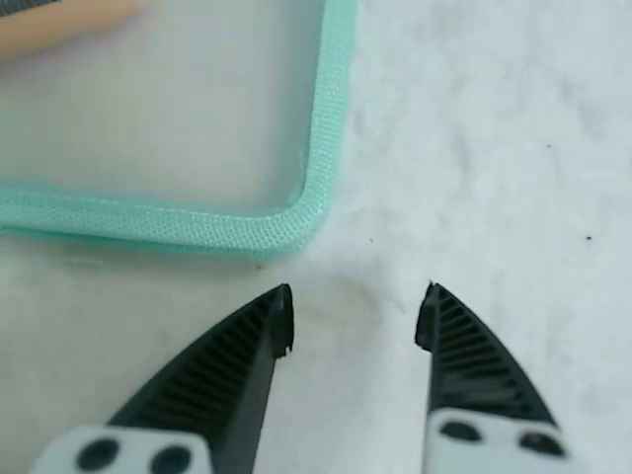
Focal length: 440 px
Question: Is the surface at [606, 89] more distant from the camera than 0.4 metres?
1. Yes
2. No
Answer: 2

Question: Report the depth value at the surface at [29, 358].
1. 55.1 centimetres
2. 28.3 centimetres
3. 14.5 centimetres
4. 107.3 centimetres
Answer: 3

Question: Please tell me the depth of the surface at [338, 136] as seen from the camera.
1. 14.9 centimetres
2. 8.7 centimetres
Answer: 1

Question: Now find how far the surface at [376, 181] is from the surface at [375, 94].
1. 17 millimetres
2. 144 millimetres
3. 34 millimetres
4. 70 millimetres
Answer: 3

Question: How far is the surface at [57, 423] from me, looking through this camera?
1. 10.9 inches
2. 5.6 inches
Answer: 2

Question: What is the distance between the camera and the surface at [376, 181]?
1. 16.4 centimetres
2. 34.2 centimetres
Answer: 1

